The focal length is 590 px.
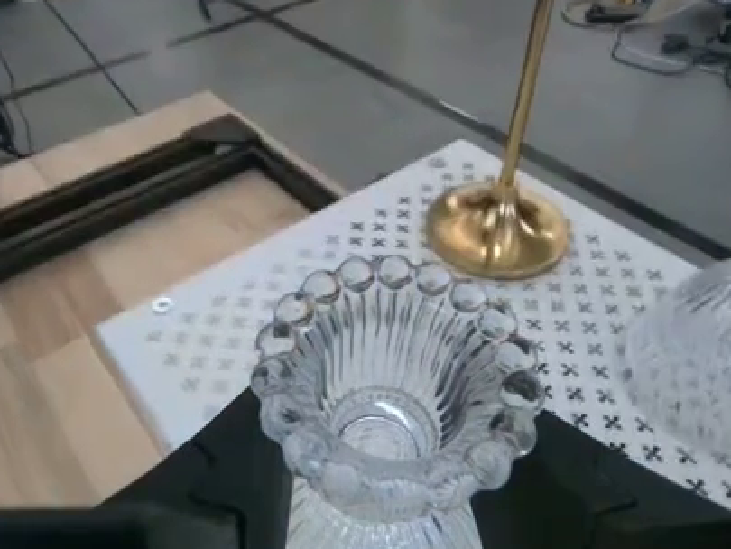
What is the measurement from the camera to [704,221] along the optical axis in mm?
1767

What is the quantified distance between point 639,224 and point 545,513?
1.86 metres

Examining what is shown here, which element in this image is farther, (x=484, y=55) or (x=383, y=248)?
(x=484, y=55)

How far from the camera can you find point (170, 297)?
254 mm

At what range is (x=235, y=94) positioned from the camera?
7.633ft

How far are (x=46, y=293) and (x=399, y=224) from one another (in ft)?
1.10

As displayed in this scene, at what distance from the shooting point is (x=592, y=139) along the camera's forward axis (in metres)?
2.07

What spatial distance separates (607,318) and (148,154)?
0.48 metres

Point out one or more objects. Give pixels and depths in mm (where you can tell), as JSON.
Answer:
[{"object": "clear glass holder", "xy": [394, 418]}, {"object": "tall gold holder", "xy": [511, 210], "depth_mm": 263}, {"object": "white perforated platform", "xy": [217, 334], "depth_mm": 241}]

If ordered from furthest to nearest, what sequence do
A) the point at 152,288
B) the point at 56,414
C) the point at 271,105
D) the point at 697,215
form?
the point at 271,105, the point at 697,215, the point at 152,288, the point at 56,414

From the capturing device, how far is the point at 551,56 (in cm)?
251.1

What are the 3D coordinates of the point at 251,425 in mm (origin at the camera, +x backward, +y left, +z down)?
(-77, 15, 20)

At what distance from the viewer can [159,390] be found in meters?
0.22

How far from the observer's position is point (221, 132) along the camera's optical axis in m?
0.59

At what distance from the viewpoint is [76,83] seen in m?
2.42

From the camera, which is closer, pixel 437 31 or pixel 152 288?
pixel 152 288

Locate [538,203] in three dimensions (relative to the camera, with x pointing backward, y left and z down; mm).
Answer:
(-289, -82, -34)

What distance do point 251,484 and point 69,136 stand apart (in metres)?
2.38
